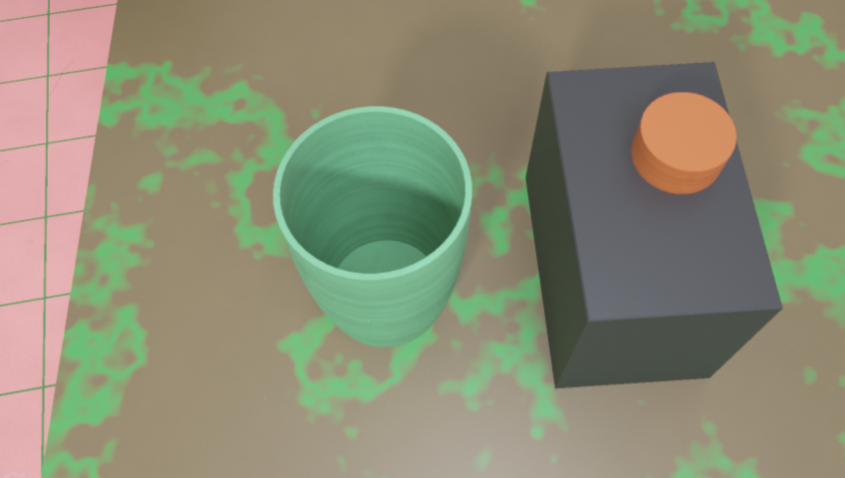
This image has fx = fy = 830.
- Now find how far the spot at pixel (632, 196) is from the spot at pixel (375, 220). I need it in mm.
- 99 millimetres
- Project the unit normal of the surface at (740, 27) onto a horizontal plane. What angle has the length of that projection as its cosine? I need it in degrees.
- 90 degrees
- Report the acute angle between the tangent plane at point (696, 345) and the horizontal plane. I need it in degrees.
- 90 degrees
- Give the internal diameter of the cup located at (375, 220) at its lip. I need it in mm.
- 53 millimetres
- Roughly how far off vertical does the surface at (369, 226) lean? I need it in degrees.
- 11 degrees
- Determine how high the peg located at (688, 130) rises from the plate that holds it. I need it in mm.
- 13 millimetres
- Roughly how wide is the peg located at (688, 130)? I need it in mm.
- 27 millimetres
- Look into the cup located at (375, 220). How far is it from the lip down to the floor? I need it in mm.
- 76 millimetres
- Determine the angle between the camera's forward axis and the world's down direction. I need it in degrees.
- 26 degrees
